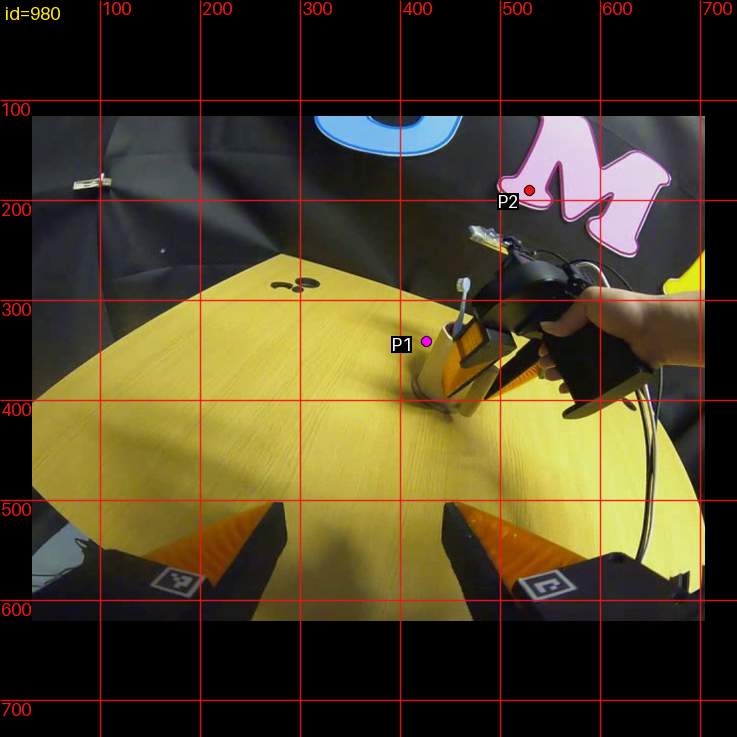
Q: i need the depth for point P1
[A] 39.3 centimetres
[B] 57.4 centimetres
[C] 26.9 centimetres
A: [B]
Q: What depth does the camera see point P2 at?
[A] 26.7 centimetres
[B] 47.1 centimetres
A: [B]
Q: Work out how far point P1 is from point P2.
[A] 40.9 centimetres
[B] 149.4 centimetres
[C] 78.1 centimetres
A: [A]
